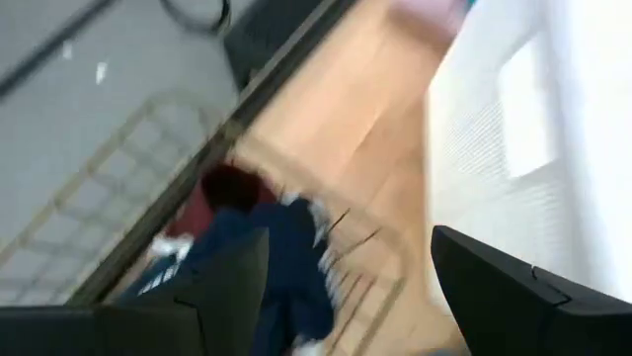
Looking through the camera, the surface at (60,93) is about 129.6 cm away.
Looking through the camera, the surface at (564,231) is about 14.8 cm away.
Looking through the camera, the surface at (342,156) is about 36.1 cm away.
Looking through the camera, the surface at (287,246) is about 20.7 cm away.
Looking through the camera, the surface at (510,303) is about 6.9 cm away.
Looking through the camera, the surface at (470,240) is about 9.1 cm away.
